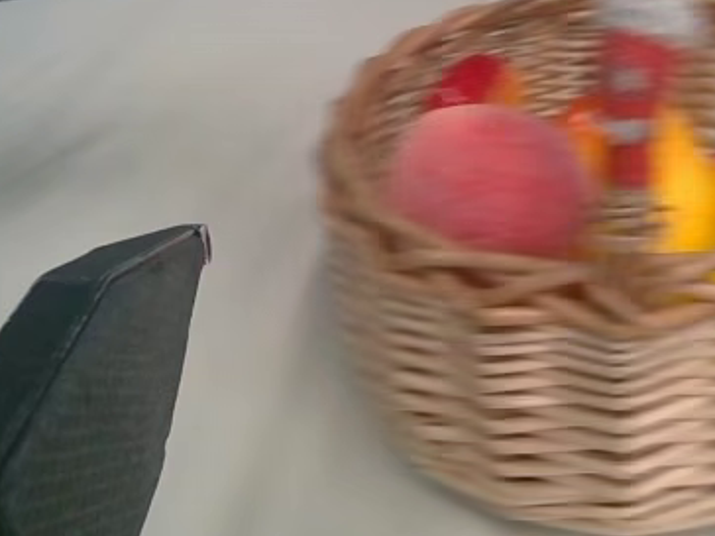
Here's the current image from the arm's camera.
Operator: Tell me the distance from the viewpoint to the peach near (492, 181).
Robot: 22.0 cm.
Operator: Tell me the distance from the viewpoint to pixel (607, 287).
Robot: 16.6 cm.
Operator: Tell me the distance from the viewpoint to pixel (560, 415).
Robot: 19.7 cm.
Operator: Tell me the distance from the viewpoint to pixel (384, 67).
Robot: 28.3 cm.
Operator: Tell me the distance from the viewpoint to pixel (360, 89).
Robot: 27.4 cm.
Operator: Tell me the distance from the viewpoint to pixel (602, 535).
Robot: 23.4 cm.
